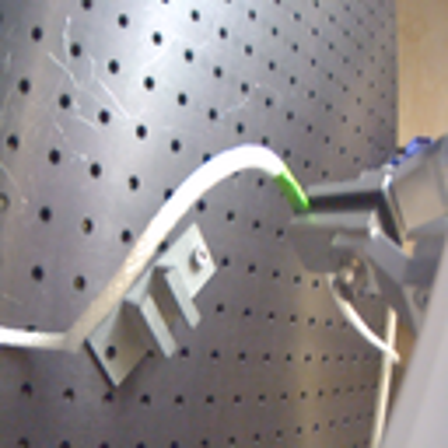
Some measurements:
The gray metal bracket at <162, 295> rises 1.1 in from the table.
